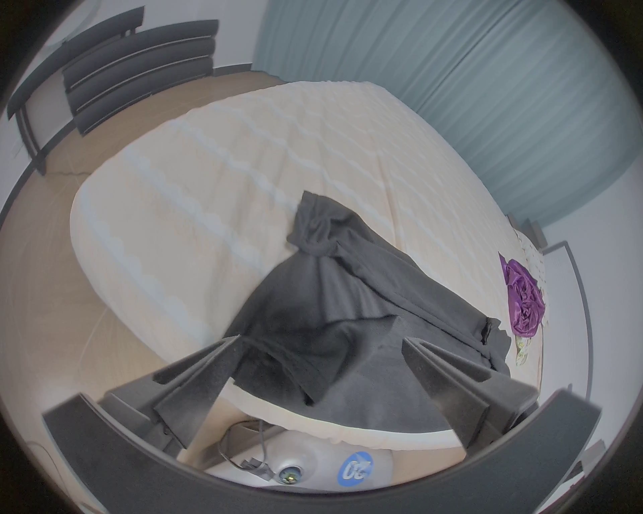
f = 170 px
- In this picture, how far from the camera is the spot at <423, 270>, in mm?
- about 239 mm
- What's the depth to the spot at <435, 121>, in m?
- about 1.01 m
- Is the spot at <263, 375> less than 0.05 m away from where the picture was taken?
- no
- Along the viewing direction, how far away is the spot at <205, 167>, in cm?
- about 16 cm
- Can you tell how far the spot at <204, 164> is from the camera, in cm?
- about 16 cm
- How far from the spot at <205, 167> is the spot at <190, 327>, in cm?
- about 16 cm
